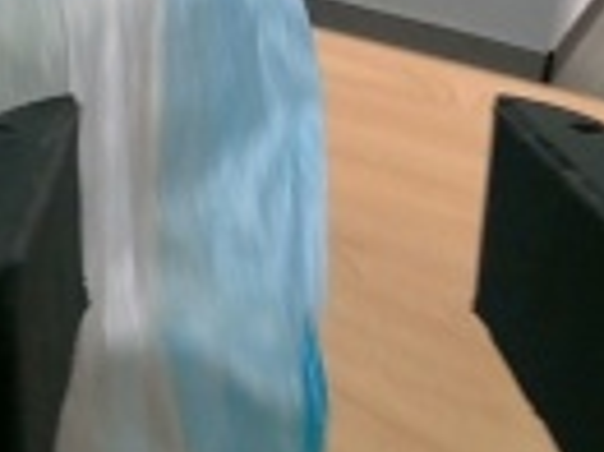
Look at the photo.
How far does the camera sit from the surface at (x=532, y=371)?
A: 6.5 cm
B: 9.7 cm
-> B: 9.7 cm
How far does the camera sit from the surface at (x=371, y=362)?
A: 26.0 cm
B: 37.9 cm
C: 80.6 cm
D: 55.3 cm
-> B: 37.9 cm
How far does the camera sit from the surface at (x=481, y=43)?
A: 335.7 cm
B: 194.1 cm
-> B: 194.1 cm
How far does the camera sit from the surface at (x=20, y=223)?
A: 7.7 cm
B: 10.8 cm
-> A: 7.7 cm
